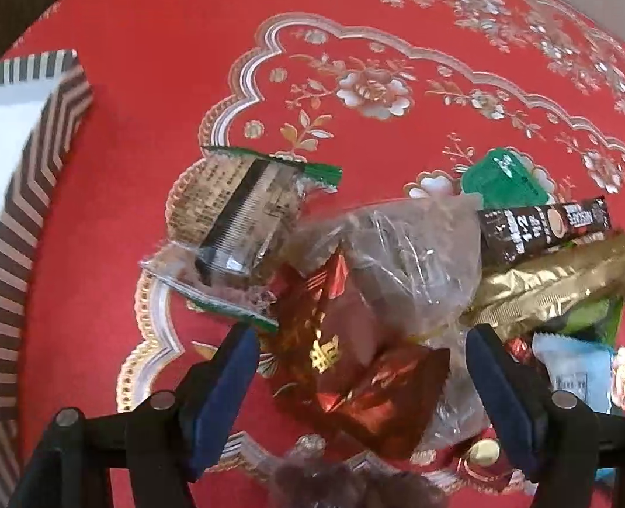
The real-world distance between the spot at pixel (570, 338) and the spot at pixel (201, 132) is approximately 0.218 meters.
Along the camera's viewing axis, the spot at pixel (88, 345) is 0.132 meters out.
Measured from the camera, the spot at pixel (325, 21) is 0.217 meters away.
Looking at the spot at pixel (570, 338) and the spot at pixel (91, 413), the one further back is the spot at pixel (570, 338).
Measured from the camera, the spot at pixel (503, 285) is 0.141 meters away.
The spot at pixel (201, 132) appears at a camera distance of 0.173 meters.
The distance from the camera to the spot at pixel (499, 427) is 0.077 meters.
